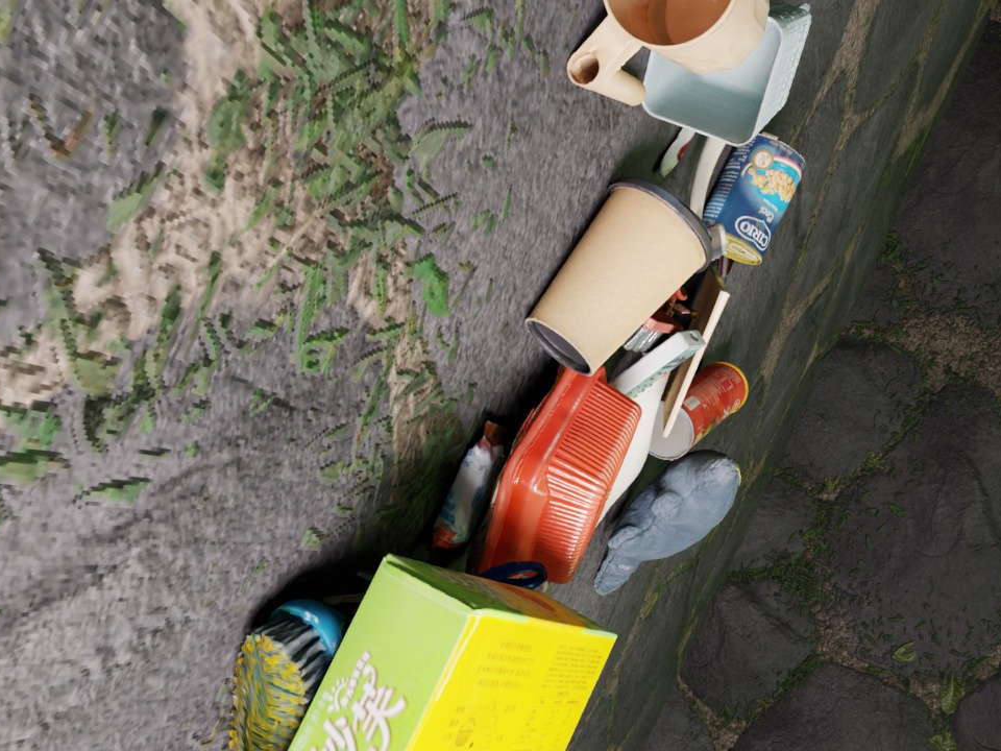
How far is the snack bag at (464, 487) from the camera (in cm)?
67.8
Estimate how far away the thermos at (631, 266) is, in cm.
68.9
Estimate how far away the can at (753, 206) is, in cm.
95.6
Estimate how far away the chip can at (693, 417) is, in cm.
116.3
